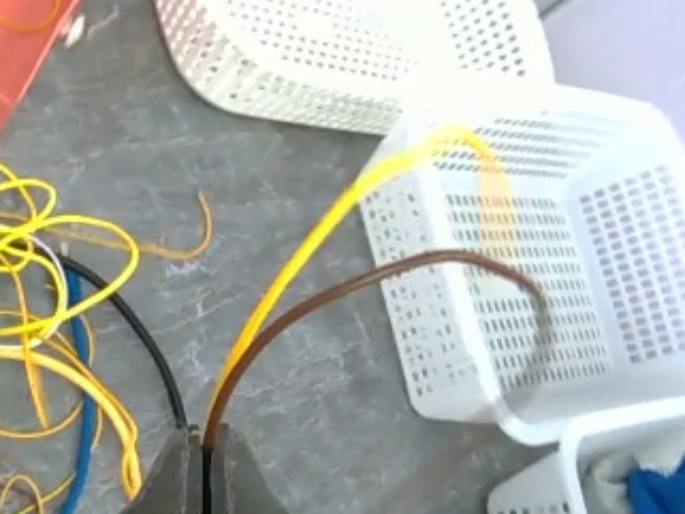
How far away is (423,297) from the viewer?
584mm

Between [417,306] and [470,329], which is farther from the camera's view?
[417,306]

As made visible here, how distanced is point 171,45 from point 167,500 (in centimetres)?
52.8

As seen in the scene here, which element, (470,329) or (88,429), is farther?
(470,329)

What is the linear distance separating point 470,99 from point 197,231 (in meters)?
0.224

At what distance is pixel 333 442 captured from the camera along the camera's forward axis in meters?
0.562

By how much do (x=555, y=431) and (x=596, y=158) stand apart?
34.9 cm

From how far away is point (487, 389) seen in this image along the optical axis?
520 mm

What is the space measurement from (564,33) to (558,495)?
0.569 meters

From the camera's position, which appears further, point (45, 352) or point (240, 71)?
point (240, 71)

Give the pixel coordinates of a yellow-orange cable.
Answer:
[346,203]

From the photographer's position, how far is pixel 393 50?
76.9cm

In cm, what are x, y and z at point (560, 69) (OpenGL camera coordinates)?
(22.8, 19.7, -95.7)

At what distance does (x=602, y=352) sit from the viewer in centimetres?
79.1

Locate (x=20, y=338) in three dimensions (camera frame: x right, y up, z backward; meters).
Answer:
(-0.179, -0.044, -0.445)

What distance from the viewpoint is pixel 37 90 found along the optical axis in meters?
0.519

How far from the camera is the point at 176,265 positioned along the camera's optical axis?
53.5 cm

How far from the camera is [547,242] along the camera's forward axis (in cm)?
80.1
